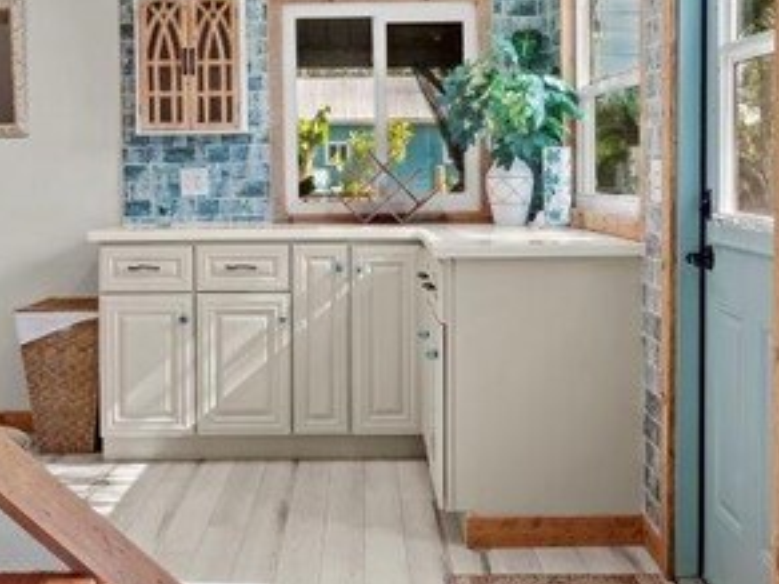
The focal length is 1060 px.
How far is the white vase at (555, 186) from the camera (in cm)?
457.8
